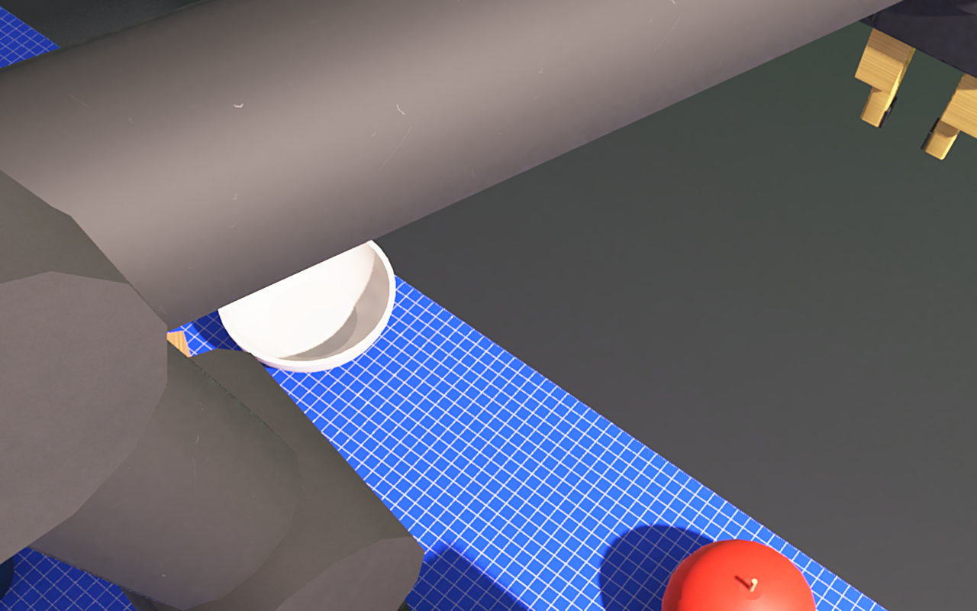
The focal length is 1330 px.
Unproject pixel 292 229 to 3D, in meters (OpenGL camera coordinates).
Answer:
(-0.052, 0.020, -0.353)

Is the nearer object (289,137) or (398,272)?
(289,137)

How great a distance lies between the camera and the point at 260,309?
835 millimetres

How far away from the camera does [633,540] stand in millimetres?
759

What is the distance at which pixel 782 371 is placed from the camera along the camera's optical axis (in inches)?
60.91

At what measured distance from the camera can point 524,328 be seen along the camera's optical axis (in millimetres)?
1574

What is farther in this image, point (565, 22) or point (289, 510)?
point (289, 510)

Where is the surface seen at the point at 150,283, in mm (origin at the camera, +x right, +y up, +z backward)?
(-85, 5, -334)

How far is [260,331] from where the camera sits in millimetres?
826

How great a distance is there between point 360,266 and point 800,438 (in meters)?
0.804

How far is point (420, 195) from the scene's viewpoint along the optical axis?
378mm

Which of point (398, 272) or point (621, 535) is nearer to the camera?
point (621, 535)

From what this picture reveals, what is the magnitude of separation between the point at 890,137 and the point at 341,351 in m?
1.149

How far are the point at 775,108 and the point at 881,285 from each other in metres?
0.302

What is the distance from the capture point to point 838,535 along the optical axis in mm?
1432

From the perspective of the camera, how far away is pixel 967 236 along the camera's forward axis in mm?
1663

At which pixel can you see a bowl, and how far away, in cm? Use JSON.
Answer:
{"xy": [317, 313], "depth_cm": 83.7}

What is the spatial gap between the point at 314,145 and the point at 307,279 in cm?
50.9
